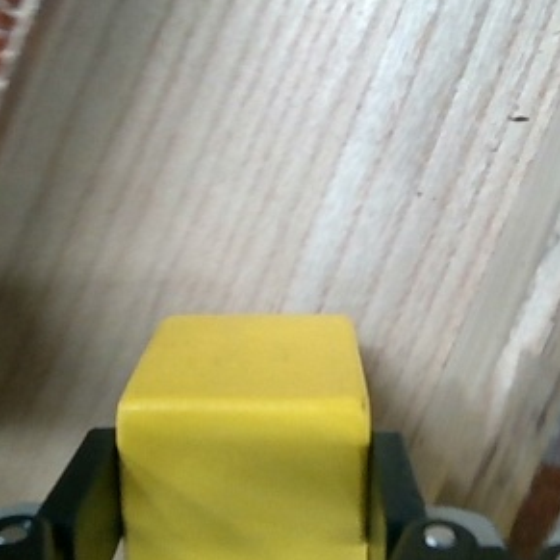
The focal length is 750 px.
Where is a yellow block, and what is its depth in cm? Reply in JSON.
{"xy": [245, 416], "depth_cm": 14.3}
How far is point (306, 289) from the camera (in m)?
0.210
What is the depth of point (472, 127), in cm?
20.8
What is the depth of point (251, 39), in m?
0.208
